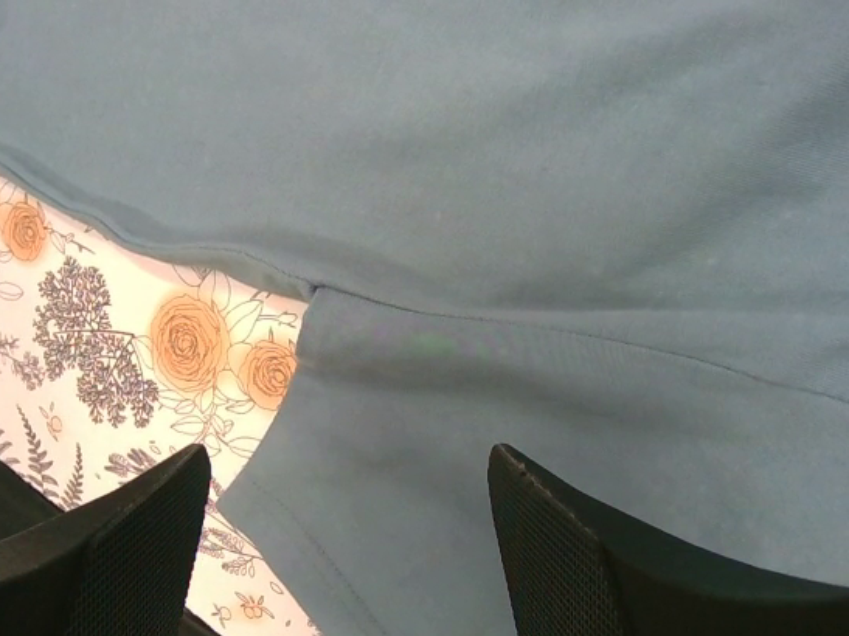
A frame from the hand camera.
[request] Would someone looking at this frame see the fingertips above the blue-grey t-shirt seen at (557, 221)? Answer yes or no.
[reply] No.
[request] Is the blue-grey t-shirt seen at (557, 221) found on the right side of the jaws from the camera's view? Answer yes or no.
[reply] yes
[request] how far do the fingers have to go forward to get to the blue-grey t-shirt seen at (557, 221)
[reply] Approximately 7 cm.
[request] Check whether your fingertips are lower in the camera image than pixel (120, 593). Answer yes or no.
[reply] No.
